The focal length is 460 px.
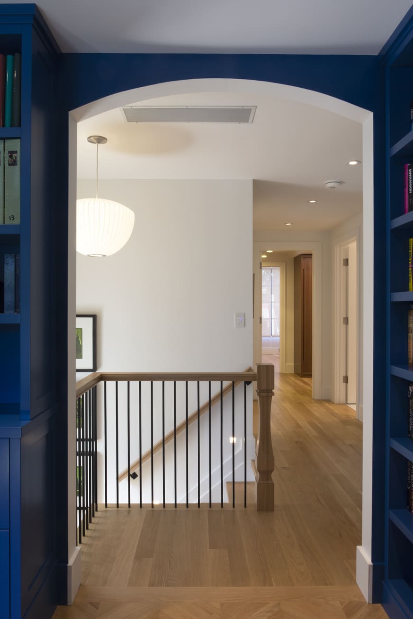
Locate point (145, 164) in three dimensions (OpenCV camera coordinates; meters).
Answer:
(-0.51, -1.20, 3.78)

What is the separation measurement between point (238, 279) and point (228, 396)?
1.10 meters

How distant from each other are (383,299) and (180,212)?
260cm

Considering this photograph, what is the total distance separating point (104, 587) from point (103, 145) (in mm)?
2789

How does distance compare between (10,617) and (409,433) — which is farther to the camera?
(409,433)

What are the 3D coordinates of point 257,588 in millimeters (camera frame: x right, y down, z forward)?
(239, 1298, 2113)

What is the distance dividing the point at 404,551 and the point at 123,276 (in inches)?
124

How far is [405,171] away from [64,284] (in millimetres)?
1560

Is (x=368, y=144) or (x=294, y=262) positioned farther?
(x=294, y=262)

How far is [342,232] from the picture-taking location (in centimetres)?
622

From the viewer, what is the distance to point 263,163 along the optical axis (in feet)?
12.2

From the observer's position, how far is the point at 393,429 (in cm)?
196

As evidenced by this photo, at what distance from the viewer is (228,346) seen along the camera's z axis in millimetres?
4280

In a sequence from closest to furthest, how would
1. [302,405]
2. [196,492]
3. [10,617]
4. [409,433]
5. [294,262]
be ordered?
[10,617] < [409,433] < [196,492] < [302,405] < [294,262]

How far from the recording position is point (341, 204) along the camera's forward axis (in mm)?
5170

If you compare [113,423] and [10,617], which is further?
[113,423]

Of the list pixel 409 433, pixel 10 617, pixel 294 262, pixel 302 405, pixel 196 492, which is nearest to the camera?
pixel 10 617

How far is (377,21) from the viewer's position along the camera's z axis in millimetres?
1771

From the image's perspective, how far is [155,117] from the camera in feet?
9.19

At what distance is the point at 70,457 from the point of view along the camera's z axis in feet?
6.75

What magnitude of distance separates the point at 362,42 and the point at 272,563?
8.11 ft

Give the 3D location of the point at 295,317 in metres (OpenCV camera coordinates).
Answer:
(1.80, 0.15, 9.20)

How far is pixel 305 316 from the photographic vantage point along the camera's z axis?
29.0ft
